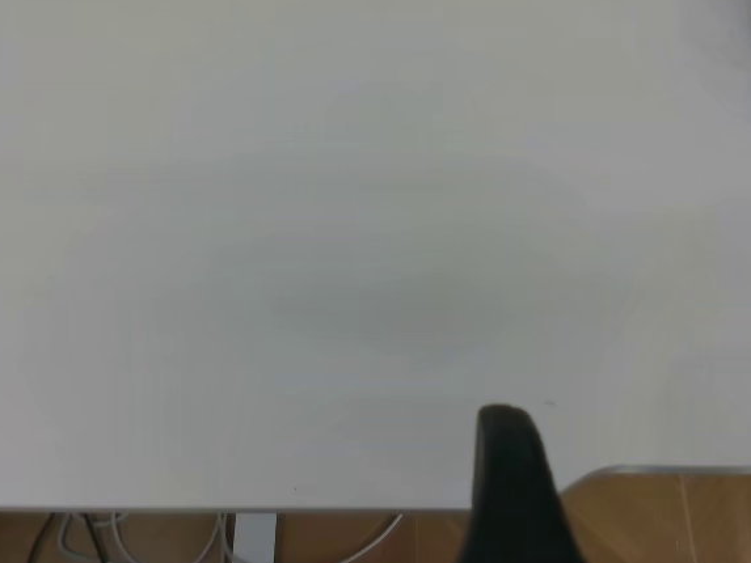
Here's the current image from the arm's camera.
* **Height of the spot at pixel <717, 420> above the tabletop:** 0 cm
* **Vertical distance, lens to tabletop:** 45 cm
